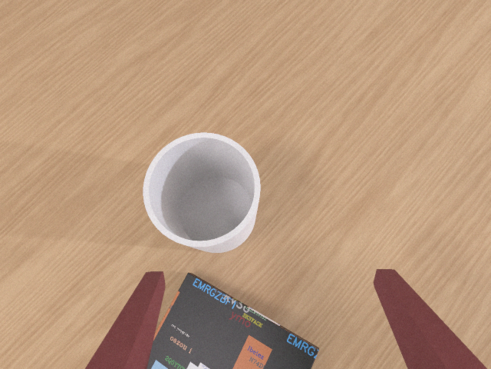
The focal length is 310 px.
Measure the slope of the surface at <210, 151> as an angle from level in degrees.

90

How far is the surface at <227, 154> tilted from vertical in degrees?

0

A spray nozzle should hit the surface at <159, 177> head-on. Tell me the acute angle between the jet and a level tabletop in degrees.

0

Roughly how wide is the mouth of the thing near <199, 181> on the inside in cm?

4.7

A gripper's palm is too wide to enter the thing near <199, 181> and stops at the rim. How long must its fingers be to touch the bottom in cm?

6.4

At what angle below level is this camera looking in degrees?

75

